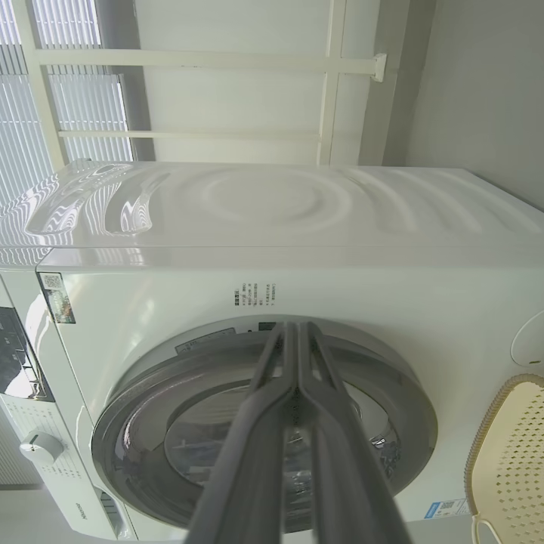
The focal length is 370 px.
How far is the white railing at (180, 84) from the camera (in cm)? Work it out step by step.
True span ≈ 92.9 cm
Edge pixels: (30, 84), (338, 84)
Span in pixels = 338 − 30 = 308 px
Distance = focal length × true span / span in pixels = 370 × 92.9 / 308 = 111.6 cm
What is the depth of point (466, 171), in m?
0.843
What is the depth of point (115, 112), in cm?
123.1
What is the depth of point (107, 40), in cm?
111.6
